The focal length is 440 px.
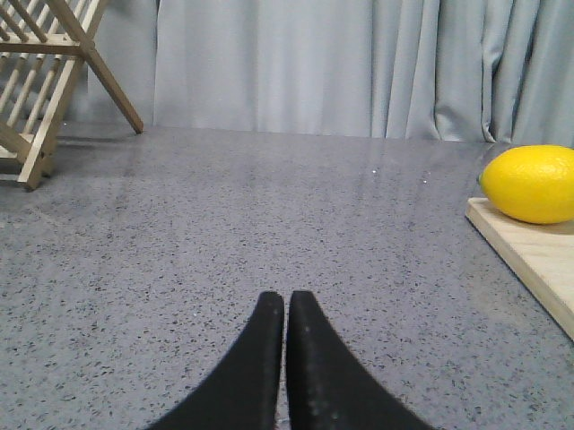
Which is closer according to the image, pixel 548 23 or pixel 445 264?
pixel 445 264

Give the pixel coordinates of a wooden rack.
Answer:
[49,73]

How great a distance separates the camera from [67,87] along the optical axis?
1.698 ft

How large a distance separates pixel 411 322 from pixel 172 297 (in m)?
0.153

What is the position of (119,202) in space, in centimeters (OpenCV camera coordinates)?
(-16.7, 0.6, 44.3)

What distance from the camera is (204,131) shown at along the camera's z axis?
0.752m

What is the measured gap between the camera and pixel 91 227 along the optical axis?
0.386 meters

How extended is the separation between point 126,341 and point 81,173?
0.334m

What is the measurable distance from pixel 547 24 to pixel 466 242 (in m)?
0.486

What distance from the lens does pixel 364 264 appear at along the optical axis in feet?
1.121

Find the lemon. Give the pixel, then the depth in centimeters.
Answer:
(531, 184), 35.5 centimeters

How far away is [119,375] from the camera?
22.6 cm

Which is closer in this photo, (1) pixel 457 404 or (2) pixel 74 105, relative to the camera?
(1) pixel 457 404

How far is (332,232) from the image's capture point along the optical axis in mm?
394

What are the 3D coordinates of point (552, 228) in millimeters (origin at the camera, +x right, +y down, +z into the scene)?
(221, 27, 373)

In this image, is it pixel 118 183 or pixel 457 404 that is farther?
pixel 118 183

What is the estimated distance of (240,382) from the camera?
69 millimetres

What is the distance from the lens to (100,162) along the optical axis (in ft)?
1.856

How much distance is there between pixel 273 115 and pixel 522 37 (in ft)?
1.335
